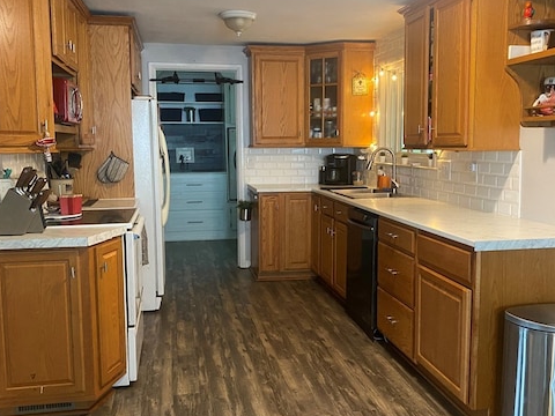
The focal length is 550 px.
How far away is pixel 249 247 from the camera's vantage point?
596cm

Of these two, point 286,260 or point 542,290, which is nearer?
point 542,290

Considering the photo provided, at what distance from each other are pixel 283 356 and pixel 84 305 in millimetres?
1367

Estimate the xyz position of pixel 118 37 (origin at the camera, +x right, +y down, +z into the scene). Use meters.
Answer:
(-1.22, -1.31, 4.24)

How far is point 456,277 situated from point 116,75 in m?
3.02

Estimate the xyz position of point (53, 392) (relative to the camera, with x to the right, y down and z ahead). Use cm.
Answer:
(-110, 90, 271)

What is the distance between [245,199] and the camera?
5931mm

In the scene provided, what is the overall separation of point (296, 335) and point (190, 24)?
265cm

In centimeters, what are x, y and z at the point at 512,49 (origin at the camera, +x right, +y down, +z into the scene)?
(126, -85, 295)

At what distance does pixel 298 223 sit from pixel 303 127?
3.36ft

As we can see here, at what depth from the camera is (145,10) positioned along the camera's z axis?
409cm

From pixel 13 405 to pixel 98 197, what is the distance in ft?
6.72

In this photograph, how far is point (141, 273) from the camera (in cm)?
421

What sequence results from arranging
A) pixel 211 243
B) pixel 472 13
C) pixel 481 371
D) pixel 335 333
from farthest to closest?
pixel 211 243, pixel 335 333, pixel 472 13, pixel 481 371

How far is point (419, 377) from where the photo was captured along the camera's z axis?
3190mm

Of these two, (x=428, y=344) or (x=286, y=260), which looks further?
(x=286, y=260)

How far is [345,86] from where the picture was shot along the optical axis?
17.8 feet

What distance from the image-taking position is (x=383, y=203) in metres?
3.98

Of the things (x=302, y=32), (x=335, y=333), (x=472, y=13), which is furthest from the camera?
(x=302, y=32)

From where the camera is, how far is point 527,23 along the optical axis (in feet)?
8.90

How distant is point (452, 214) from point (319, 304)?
1663 millimetres

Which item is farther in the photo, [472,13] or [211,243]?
[211,243]

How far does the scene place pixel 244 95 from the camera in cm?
578
